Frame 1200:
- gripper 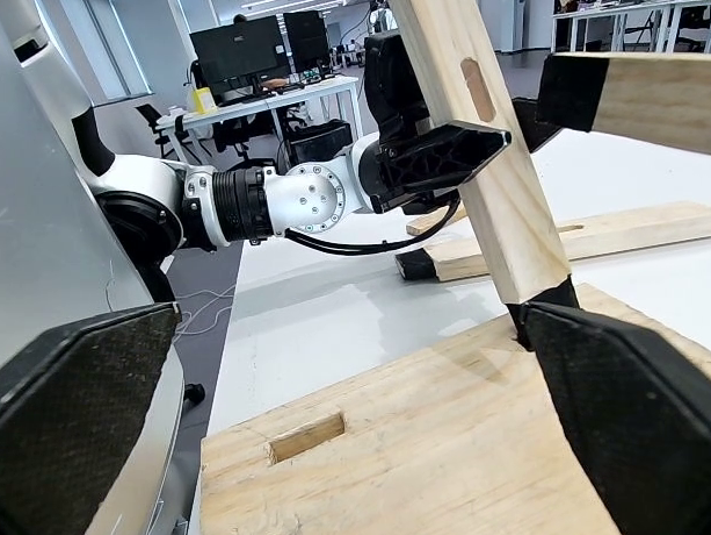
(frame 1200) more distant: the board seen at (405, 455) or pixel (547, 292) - Pixel (547, 292)
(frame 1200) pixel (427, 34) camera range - 7 inches
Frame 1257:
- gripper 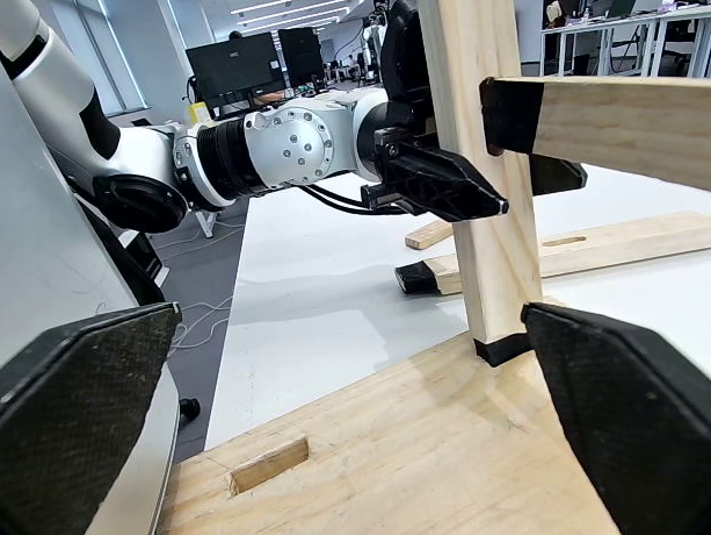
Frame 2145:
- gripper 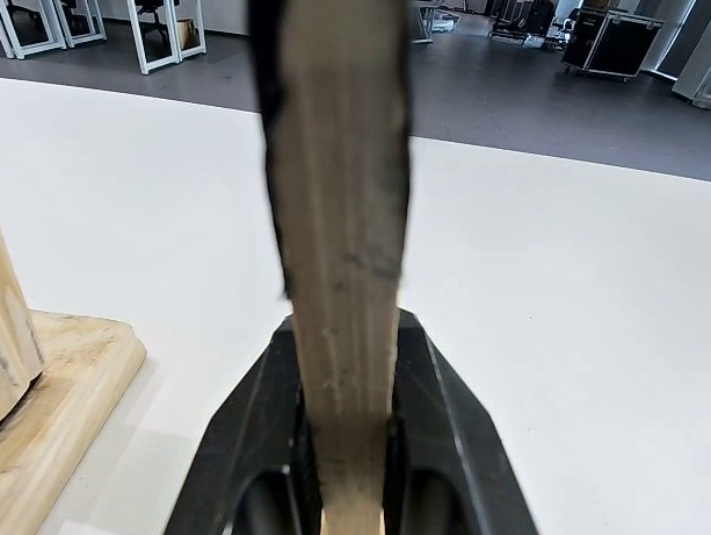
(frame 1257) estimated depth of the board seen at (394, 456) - 6 inches
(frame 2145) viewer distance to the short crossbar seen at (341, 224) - 2 inches
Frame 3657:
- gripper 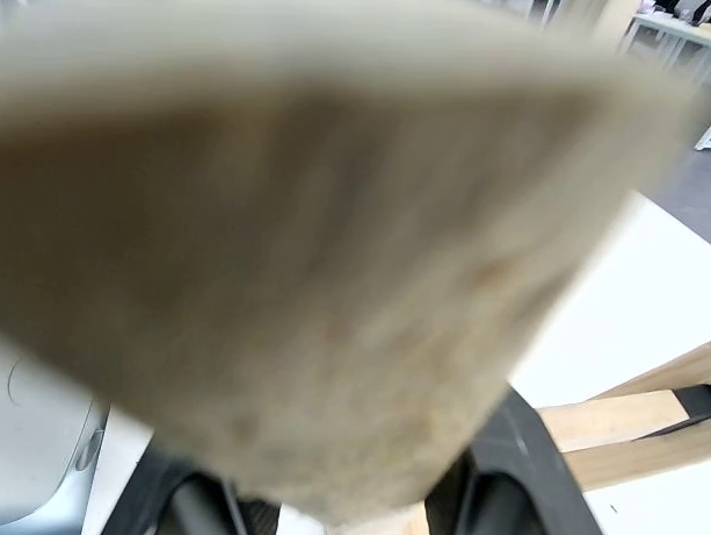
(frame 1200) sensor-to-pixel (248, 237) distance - 12 inches
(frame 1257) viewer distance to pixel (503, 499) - 5 inches
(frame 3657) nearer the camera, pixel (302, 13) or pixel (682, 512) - Pixel (302, 13)
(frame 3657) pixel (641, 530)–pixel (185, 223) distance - 12 inches
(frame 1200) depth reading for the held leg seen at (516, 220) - 7 inches
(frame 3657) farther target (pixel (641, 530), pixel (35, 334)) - Pixel (641, 530)
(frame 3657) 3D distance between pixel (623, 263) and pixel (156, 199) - 18 inches
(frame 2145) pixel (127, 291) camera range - 9 inches
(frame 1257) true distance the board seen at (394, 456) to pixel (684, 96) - 6 inches
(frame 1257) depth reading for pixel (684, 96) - 4 inches
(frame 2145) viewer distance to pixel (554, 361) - 8 inches
